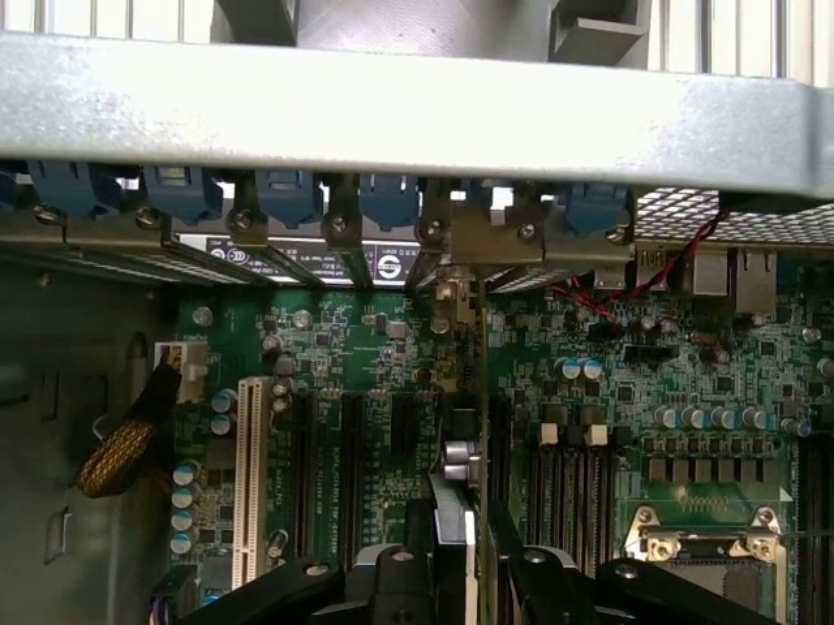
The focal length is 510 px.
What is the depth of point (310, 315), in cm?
21.8
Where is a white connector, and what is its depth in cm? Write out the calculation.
Position in the image: (189, 354)
Edge pixels: (180, 341), (180, 402)
Size in pixels = 402 - 341 = 61 px
Actual size ~ 2.3 cm
Distance = focal length * actual size / size in pixels = 510 * 2.3 / 61 = 19.2 cm
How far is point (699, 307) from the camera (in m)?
0.227
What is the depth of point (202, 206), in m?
0.100
